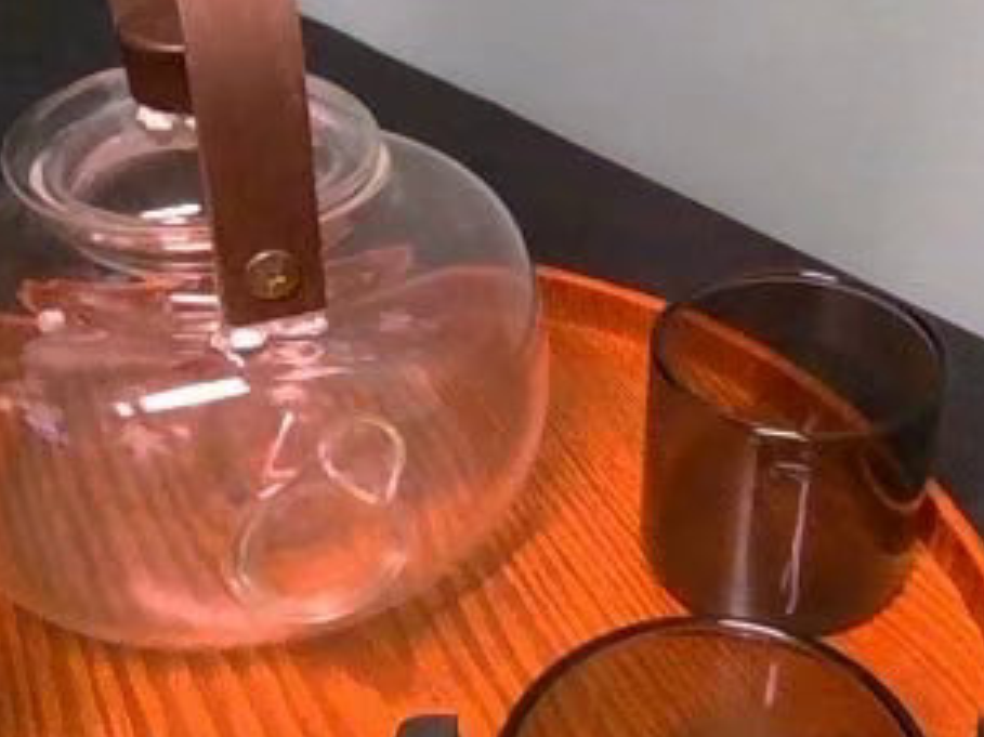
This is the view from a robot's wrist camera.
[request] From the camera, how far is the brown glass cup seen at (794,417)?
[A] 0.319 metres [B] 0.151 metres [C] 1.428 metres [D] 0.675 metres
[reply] A
